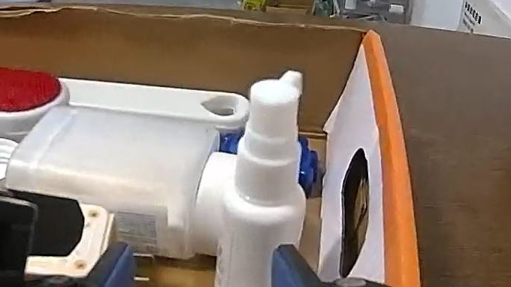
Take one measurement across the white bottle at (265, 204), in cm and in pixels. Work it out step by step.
Real span ≈ 2.6 cm
Edges: (224, 198), (305, 211)
Apparent span = √((305 − 224)² + (211 − 198)²) = 82 px
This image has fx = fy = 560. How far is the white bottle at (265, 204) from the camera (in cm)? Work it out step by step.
Depth = focal length × real span / apparent span = 560 × 2.6 / 82 = 17.8 cm
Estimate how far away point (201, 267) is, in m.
0.229
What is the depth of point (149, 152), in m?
0.233
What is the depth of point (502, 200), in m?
0.271
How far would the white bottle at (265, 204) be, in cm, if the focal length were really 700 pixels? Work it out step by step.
Depth = focal length × real span / apparent span = 700 × 2.6 / 82 = 22.2 cm
